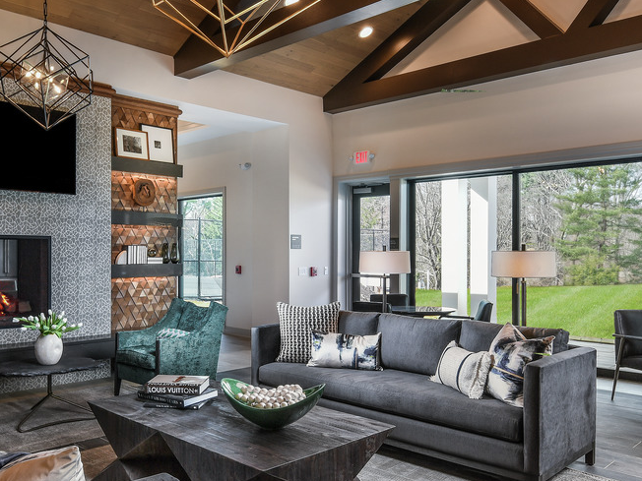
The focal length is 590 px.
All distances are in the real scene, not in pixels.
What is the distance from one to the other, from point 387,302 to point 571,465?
338 cm

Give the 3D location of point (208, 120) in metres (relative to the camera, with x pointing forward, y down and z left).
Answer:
(7.52, -1.51, 1.44)

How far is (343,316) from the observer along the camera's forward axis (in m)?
4.77

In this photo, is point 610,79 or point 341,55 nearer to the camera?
point 610,79

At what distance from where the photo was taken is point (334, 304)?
475cm

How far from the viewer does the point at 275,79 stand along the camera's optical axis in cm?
755

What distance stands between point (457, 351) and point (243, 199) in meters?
5.30

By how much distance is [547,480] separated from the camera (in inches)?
128

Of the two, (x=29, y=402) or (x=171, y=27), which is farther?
(x=171, y=27)

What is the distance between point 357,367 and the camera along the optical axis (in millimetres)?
4288

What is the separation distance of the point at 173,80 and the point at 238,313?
352cm

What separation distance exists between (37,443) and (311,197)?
506 centimetres

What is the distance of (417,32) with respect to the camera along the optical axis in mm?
7240

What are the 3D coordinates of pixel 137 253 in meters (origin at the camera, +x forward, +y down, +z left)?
(6.43, 0.14, 2.03)

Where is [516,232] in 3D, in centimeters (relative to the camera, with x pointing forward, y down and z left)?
(699, -8, -223)

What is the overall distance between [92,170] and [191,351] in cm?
223

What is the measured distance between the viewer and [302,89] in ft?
26.3

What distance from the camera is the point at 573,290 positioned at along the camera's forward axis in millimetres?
6632

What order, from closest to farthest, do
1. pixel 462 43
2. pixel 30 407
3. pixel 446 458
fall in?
pixel 446 458
pixel 30 407
pixel 462 43

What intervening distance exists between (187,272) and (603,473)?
291 inches

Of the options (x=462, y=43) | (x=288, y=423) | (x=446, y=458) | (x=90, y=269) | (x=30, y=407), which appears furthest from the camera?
(x=462, y=43)

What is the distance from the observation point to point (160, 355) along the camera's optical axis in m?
4.68
